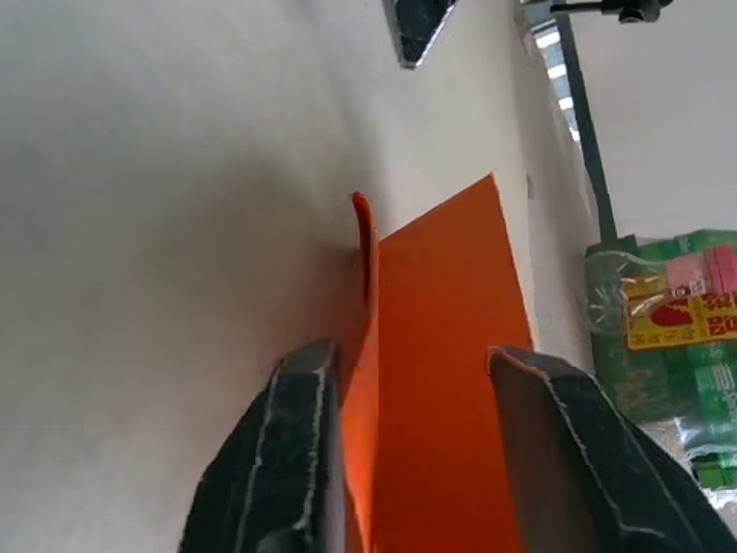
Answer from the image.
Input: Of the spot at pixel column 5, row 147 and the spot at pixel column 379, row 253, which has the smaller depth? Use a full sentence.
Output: Weighing the spot at pixel column 5, row 147 against the spot at pixel column 379, row 253 for camera distance, the nearer is the spot at pixel column 5, row 147.
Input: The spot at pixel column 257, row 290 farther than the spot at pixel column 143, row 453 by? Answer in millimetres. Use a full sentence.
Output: The camera's distance to the spot at pixel column 257, row 290 is greater than its distance to the spot at pixel column 143, row 453 by 38 mm.
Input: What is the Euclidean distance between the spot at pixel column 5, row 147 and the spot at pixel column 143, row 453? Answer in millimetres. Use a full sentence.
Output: The Euclidean distance from the spot at pixel column 5, row 147 to the spot at pixel column 143, row 453 measures 53 mm.
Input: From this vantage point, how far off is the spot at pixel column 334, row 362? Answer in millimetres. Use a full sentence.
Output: The camera sees the spot at pixel column 334, row 362 at a depth of 97 mm.
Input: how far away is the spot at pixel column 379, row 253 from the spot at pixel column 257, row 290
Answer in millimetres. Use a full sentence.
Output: The real-world distance between the spot at pixel column 257, row 290 and the spot at pixel column 379, row 253 is approximately 51 mm.
